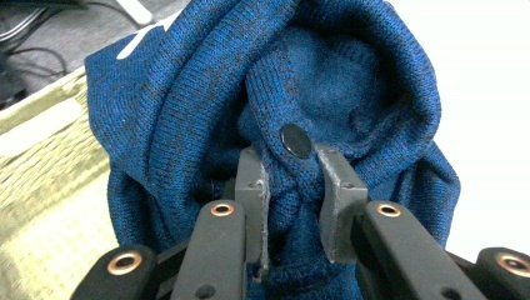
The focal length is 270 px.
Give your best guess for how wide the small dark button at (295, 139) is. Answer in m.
0.013 meters

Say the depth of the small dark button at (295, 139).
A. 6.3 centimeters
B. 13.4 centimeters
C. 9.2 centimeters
C.

